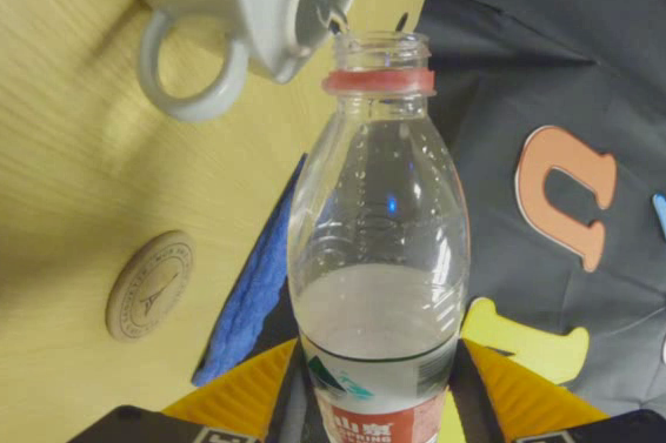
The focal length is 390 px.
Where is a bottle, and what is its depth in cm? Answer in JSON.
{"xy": [377, 233], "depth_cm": 9.6}
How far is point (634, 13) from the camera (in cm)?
62.9
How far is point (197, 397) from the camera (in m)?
0.090
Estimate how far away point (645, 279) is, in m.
0.653
